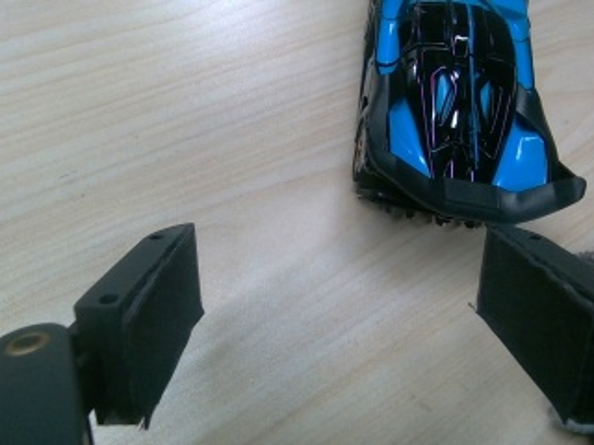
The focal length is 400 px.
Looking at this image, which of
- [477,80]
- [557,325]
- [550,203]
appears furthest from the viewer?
[477,80]

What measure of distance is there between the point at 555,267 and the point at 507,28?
121mm

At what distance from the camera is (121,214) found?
0.472 ft

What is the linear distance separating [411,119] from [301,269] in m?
0.063

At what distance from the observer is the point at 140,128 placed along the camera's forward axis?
15.9 centimetres

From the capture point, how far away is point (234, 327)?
130mm

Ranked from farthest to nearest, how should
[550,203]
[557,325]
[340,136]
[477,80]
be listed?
[340,136] → [477,80] → [550,203] → [557,325]

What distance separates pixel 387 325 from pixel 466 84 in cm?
8.7

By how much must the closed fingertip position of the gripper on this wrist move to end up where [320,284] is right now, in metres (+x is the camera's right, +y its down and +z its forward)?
(-0.003, 0.014, 0.024)

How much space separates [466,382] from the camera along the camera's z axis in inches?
4.99

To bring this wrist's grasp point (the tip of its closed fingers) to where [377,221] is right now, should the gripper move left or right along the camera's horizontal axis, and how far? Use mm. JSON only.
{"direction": "right", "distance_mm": 19}

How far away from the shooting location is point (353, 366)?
12.7 centimetres

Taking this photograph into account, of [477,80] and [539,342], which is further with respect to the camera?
[477,80]

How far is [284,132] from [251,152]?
0.054 ft

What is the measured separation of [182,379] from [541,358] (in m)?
0.096

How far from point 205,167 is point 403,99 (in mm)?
76

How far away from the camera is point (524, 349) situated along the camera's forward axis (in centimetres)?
8.0

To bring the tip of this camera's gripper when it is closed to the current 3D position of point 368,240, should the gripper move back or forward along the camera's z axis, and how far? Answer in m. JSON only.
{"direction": "forward", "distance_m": 0.032}

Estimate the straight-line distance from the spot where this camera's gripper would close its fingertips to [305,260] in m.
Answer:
0.029

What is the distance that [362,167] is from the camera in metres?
0.133

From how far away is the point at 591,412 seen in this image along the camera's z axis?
0.221 feet

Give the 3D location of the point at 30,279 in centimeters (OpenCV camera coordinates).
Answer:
(-8.8, 1.9, 13.2)

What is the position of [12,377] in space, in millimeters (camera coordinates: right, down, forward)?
(-40, 22, 56)

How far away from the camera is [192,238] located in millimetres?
94

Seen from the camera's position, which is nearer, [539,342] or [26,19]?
[539,342]

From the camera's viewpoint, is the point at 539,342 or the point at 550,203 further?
the point at 550,203

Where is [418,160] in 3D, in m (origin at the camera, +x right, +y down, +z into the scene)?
(0.039, -0.020, 0.129)
